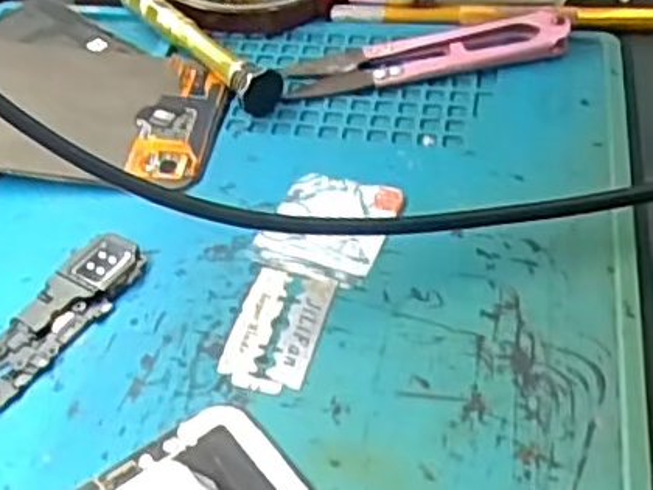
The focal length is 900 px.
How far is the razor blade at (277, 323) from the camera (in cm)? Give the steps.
Opposite edges: (296, 274), (253, 391)
Actual size ~ 3.2 cm
Size in pixels = sqrt((296 - 253)**2 + (391 - 274)**2) = 125 px
Depth = focal length * actual size / size in pixels = 900 * 3.2 / 125 = 23.0 cm
